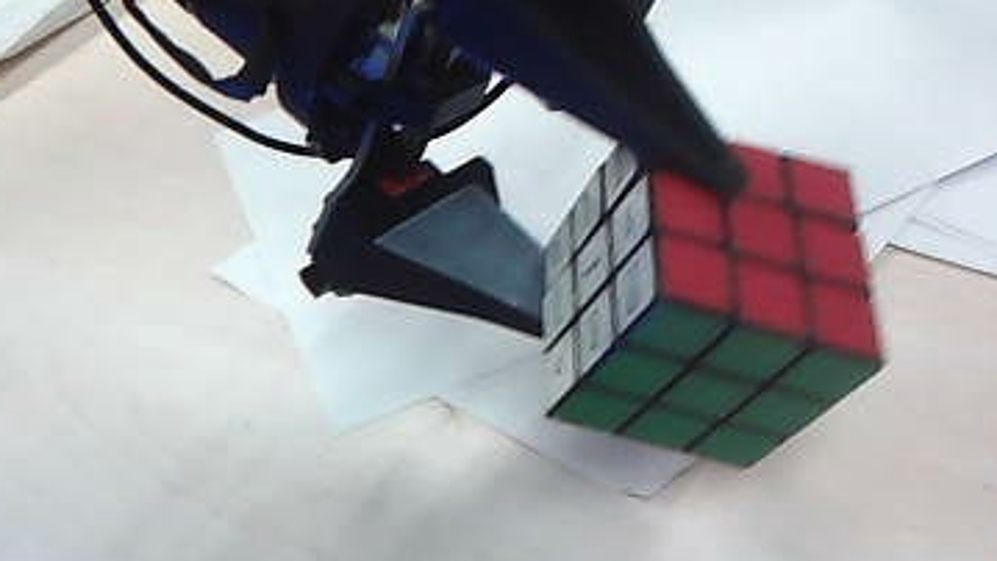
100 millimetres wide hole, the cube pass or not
Yes.
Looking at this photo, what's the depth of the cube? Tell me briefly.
Looks like 286 millimetres.
